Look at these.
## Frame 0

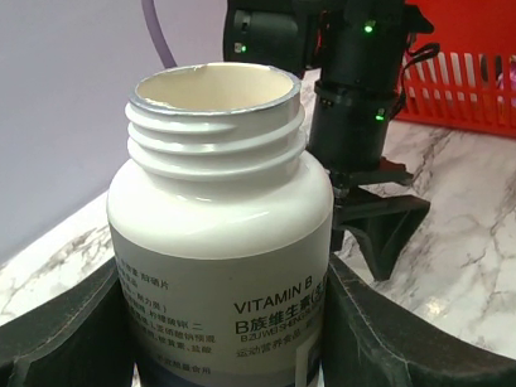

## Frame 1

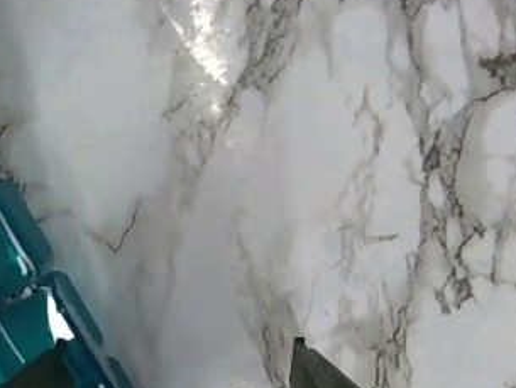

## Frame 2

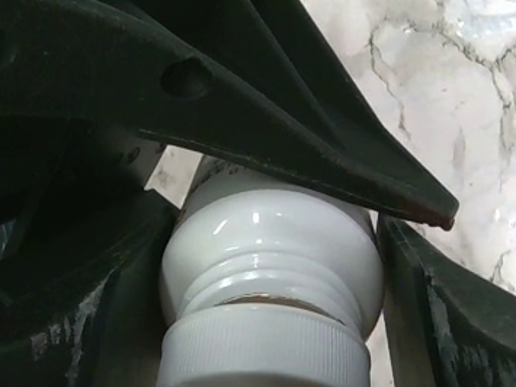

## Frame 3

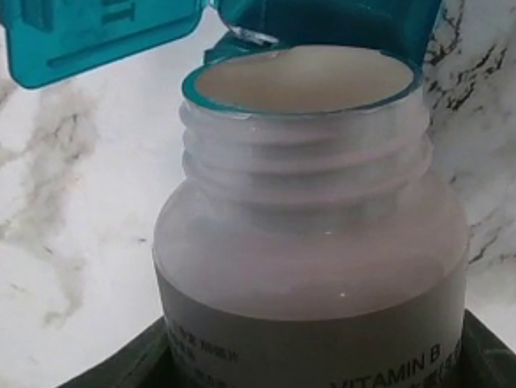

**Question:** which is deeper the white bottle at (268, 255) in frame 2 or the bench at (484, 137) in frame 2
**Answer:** Of the white bottle at (268, 255) in frame 2 and the bench at (484, 137) in frame 2, the camera is farther from the bench.

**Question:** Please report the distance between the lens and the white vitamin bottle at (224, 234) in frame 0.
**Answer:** The estimated depth of the white vitamin bottle at (224, 234) in frame 0 from the camera is 3.5 in.

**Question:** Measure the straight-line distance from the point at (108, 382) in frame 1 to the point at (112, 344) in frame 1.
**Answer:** The estimated distance from the point at (112, 344) in frame 1 to the point at (108, 382) in frame 1 is 0.9 in.

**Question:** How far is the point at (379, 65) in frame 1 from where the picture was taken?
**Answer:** Along the camera's viewing axis, the point at (379, 65) in frame 1 is 8.0 in out.

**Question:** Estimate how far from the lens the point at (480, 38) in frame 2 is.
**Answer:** Along the camera's viewing axis, the point at (480, 38) in frame 2 is 10.1 in out.

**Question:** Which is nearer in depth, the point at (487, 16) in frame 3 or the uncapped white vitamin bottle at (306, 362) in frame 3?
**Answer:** When the point at (487, 16) in frame 3 and the uncapped white vitamin bottle at (306, 362) in frame 3 are compared by distance to the camera, the closer is the uncapped white vitamin bottle at (306, 362) in frame 3.

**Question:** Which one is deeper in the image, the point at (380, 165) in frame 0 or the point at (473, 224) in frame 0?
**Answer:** As for the point at (473, 224) in frame 0 and the point at (380, 165) in frame 0, the farther away is the point at (473, 224) in frame 0.

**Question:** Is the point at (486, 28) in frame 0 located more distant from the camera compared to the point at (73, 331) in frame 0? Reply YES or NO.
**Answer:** YES

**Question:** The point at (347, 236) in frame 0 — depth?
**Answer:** The point at (347, 236) in frame 0 lies at roughly 19.8 in from the camera.

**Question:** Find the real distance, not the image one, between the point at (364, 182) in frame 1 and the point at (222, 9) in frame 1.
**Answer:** The distance of the point at (364, 182) in frame 1 from the point at (222, 9) in frame 1 is about 2.6 in.

